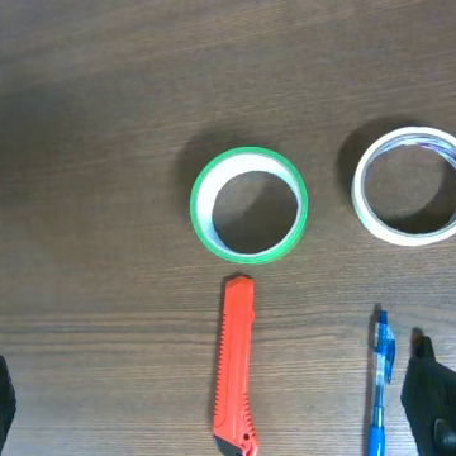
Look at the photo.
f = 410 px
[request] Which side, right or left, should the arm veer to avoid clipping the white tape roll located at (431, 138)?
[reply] left
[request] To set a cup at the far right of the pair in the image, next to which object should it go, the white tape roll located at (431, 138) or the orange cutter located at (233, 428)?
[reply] the white tape roll
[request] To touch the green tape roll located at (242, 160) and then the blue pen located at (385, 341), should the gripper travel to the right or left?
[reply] right
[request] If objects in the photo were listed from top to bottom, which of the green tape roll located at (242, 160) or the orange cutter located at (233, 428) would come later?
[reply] the orange cutter
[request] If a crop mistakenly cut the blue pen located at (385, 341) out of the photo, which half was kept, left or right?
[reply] left
